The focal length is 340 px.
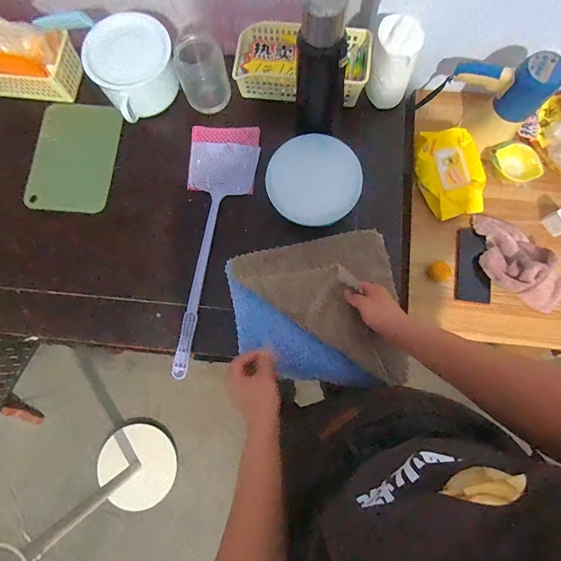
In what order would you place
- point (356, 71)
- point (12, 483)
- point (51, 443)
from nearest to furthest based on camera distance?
point (356, 71)
point (12, 483)
point (51, 443)

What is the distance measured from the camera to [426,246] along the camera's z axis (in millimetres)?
766

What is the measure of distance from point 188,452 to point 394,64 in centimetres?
150.3

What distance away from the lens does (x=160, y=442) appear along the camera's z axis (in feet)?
4.711

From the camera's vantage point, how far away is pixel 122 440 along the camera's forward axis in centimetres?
141.2

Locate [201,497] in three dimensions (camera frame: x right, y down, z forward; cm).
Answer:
(-31.9, 88.3, 138.9)

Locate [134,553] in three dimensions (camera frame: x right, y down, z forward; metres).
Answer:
(-0.574, 1.075, 1.346)

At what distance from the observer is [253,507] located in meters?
0.433

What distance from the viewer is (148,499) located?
136.1cm

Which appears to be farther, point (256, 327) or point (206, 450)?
point (206, 450)

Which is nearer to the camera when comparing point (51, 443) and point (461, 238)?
point (461, 238)

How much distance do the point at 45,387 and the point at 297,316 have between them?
55.83 inches

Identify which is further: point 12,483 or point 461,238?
point 12,483

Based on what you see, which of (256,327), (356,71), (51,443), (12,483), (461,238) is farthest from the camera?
(51,443)

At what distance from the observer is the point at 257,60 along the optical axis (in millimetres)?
713

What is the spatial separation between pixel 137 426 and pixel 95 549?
0.479m

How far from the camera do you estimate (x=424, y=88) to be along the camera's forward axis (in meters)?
0.854

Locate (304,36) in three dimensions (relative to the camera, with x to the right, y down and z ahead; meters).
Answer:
(0.035, -0.354, 0.495)

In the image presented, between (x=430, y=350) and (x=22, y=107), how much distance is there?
3.327 feet

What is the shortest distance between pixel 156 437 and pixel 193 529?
38.3 cm

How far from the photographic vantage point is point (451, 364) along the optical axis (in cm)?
47.5

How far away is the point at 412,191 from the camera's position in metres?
0.778

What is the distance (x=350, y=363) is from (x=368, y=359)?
0.032 meters
